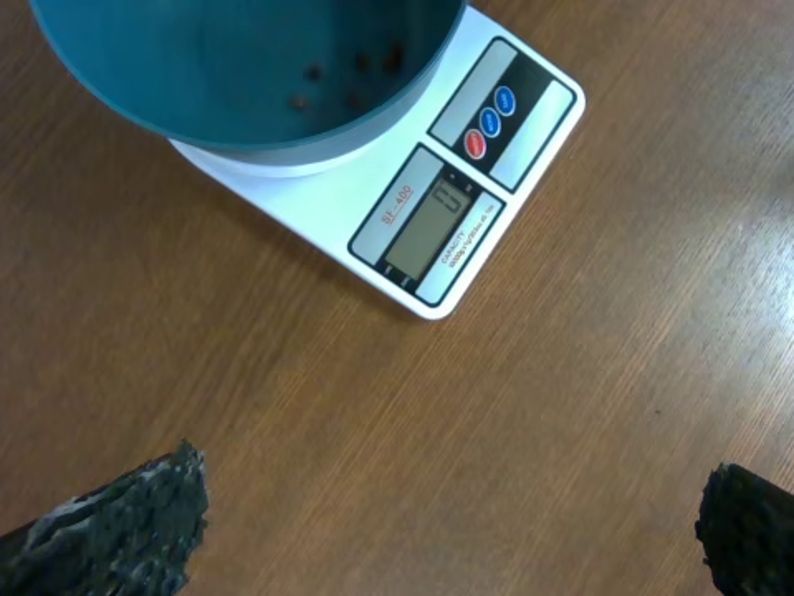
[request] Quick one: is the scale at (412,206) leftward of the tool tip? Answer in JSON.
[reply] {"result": true}
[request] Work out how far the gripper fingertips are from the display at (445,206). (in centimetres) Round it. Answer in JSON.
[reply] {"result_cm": 20}
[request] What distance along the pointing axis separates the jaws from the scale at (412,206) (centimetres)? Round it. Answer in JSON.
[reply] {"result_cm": 20}
